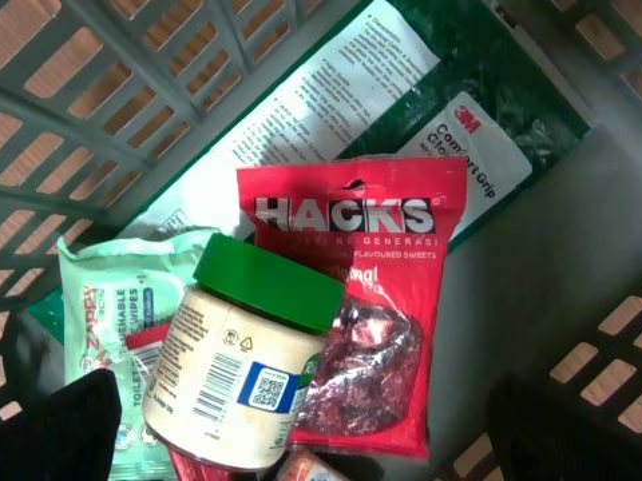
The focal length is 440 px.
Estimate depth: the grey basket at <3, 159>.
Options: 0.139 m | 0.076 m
0.139 m
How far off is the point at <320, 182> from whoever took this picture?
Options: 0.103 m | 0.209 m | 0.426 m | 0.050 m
0.209 m
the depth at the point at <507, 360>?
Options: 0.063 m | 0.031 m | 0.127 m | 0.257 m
0.257 m
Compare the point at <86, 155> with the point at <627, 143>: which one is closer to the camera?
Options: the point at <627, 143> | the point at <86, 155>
the point at <86, 155>
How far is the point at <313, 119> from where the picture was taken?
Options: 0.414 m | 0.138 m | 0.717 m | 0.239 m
0.239 m
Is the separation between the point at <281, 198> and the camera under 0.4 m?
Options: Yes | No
Yes
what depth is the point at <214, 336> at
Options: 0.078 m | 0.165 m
0.165 m
